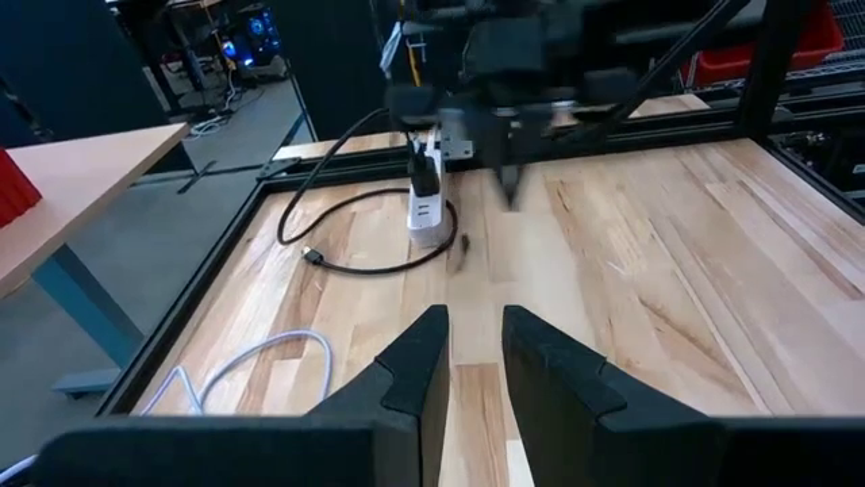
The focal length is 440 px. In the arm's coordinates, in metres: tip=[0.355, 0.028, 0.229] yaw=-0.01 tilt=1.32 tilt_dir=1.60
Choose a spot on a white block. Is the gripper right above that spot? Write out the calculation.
White block: pixel (431, 204)
Going straight down, the gripper lands: below the image
Gap right in the image ≈ -0.041 m
Gap up in the image ≈ 0.380 m
Image right, in the arm's axes = (cos(yaw), sin(yaw)) = (cos(-0.01), sin(-0.01)) = (1.000, -0.010)
Image up, in the arm's axes = (-sin(yaw), cos(yaw)) = (0.010, 1.000)
Move = gap right × image right + gap up × image up = -0.041 × (1.000, -0.010) + 0.380 × (0.010, 1.000) = (-0.037, 0.380) m
Goal = tip + move = (0.355, 0.028) + (-0.037, 0.380) = (0.318, 0.408) m
Length of the move = √((-0.037)² + 0.380²) = 0.382 m
Lined up (within 0.02 m)? 0.382 ≥ 0.02, so no
